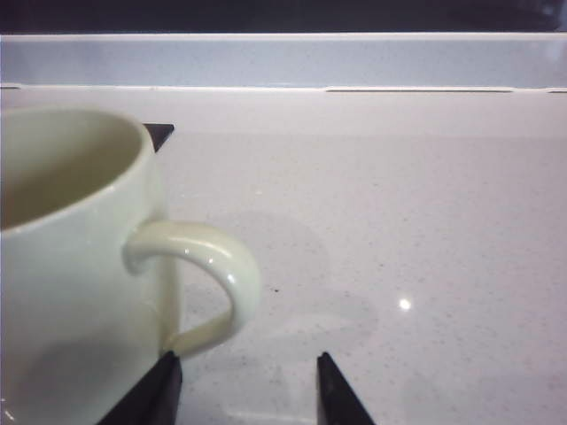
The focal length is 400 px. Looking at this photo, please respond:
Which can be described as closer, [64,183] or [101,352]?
[101,352]

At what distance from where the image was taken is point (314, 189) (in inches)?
10.65

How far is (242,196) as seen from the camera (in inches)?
10.45

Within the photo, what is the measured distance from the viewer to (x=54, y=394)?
0.114 meters

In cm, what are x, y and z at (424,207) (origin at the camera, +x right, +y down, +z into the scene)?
(8.5, -0.2, 25.2)

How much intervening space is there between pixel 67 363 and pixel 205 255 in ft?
0.165

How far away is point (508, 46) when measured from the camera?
396mm

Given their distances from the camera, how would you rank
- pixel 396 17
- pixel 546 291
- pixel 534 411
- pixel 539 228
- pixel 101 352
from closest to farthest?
pixel 101 352
pixel 534 411
pixel 546 291
pixel 539 228
pixel 396 17

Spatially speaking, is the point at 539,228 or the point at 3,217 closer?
the point at 3,217

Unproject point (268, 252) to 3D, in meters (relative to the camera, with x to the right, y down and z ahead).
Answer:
(-0.011, 0.023, 0.218)

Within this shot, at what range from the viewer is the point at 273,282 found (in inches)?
7.86

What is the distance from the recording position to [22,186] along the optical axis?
0.155m

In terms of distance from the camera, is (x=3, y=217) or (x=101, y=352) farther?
(x=3, y=217)

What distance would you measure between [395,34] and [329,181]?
8.63 inches

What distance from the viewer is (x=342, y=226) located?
23.7 centimetres

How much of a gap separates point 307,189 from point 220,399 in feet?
0.500

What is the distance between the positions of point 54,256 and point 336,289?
12.9 centimetres

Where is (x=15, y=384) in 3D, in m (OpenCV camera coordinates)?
(-0.073, 0.046, 0.107)

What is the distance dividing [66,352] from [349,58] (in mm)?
381

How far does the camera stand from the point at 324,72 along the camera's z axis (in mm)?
423

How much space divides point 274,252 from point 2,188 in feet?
0.406

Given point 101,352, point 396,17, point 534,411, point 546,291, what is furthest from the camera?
point 396,17

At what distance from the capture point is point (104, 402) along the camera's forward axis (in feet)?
0.417
